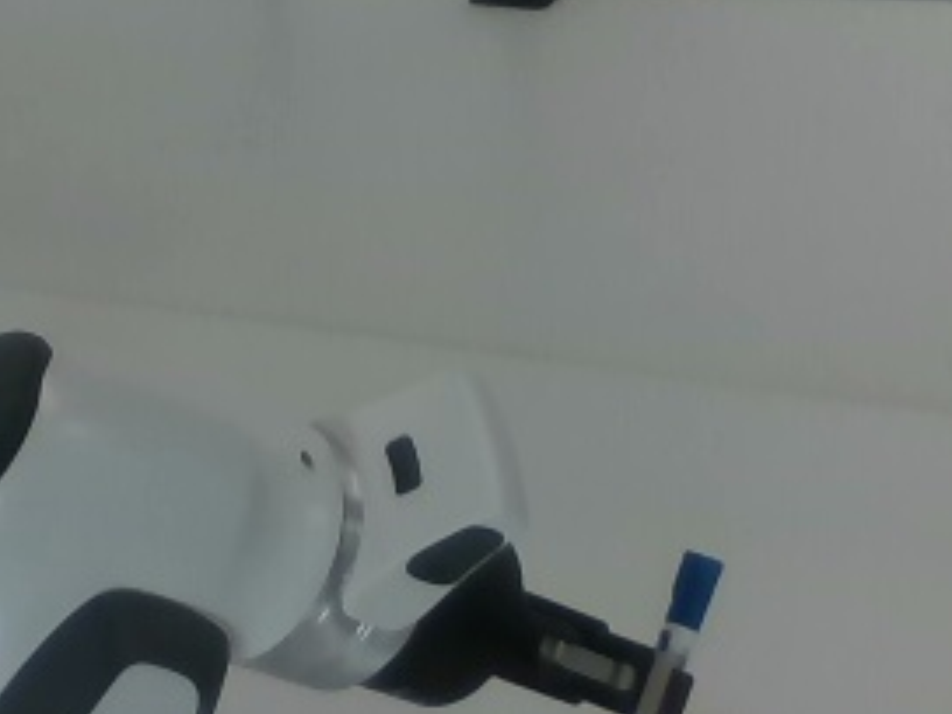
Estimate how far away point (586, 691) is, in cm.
81.8
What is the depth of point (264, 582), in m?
0.69
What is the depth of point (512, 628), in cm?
76.4
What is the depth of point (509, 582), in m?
0.77
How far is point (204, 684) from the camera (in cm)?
67.6
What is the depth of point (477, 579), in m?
0.75
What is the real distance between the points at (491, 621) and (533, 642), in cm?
2.4
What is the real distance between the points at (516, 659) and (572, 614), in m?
0.05
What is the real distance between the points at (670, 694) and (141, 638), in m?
0.28
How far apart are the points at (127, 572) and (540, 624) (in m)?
0.19
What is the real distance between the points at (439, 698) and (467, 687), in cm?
1.1
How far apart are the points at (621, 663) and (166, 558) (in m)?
0.20
